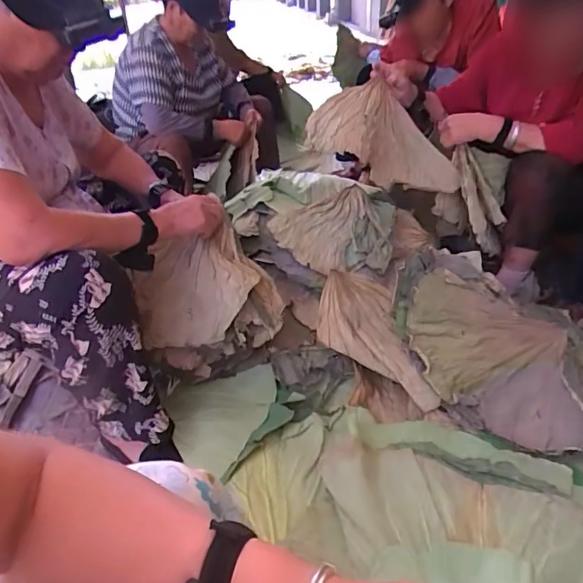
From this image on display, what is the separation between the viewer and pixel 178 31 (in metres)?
1.595

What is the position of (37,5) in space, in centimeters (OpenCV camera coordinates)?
(-36.3, -40.8, 69.5)

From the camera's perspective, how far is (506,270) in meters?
1.222

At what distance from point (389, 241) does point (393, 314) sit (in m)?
0.207

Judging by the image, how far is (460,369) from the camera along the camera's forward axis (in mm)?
868

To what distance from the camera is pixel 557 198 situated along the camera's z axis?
3.684ft

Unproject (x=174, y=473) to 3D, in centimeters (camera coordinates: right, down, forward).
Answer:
(-9.9, 15.4, 41.1)

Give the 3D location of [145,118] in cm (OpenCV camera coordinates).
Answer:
(-47.4, -56.2, 158.2)

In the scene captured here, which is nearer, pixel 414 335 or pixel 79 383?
pixel 79 383

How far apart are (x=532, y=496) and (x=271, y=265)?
616 millimetres

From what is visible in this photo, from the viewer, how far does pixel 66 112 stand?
3.217 ft

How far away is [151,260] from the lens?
0.880m

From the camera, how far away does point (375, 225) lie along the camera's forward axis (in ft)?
3.593

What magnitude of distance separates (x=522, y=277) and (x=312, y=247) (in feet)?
1.884

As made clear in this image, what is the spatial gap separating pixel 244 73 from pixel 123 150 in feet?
5.363

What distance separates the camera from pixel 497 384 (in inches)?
33.18

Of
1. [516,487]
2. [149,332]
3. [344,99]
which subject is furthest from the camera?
[344,99]

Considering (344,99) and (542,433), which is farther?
(344,99)

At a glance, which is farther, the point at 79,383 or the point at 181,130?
the point at 181,130

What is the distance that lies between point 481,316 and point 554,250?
1.440 feet

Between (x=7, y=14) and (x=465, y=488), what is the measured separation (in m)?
0.992

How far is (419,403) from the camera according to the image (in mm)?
856

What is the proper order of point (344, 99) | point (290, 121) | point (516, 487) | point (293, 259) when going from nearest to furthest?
point (516, 487)
point (293, 259)
point (344, 99)
point (290, 121)
